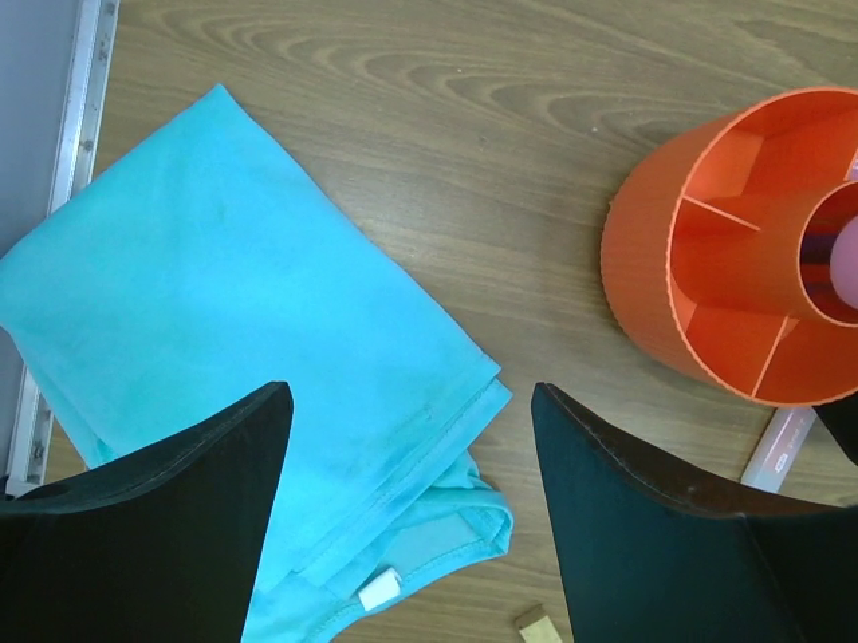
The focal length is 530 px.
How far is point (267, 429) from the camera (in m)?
0.129
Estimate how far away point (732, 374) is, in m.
0.270
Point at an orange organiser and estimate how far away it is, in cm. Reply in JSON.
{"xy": [713, 287], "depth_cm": 28.8}
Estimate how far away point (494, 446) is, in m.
0.341
